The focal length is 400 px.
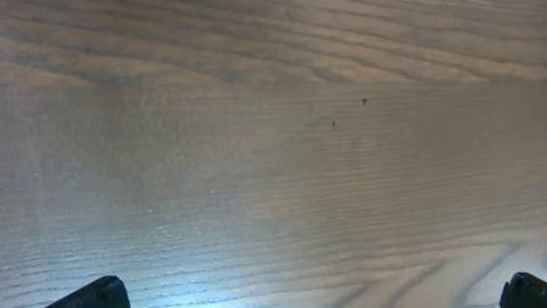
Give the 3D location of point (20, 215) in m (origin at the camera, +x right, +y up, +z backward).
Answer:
(-0.159, -0.039, -0.266)

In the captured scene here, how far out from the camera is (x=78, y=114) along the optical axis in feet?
0.915

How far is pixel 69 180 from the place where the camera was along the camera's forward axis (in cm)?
27.6

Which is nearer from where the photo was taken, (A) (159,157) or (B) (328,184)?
(A) (159,157)

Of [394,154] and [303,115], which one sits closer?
[303,115]

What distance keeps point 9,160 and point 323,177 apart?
0.220m

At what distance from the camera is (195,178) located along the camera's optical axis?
0.302 meters

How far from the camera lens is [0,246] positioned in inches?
10.32

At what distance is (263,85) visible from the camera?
0.321m

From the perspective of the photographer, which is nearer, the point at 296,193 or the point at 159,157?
the point at 159,157

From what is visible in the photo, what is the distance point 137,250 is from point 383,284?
0.212m

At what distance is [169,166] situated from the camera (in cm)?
29.6

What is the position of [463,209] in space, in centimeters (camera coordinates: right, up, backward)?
(19.5, -5.7, -38.4)

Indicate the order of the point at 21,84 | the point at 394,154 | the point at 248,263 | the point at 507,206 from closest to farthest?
the point at 21,84, the point at 248,263, the point at 394,154, the point at 507,206

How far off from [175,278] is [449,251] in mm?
259

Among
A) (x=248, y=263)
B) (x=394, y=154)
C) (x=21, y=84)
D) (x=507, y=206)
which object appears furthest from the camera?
(x=507, y=206)

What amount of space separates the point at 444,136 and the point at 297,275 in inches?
7.84

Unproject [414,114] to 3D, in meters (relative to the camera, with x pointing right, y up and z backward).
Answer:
(0.135, 0.038, -0.367)

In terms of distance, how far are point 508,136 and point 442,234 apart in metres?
0.140

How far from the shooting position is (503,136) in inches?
15.95

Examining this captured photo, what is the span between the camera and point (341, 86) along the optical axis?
0.343 metres

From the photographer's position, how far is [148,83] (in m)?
0.294

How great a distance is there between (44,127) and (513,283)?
28.0 centimetres
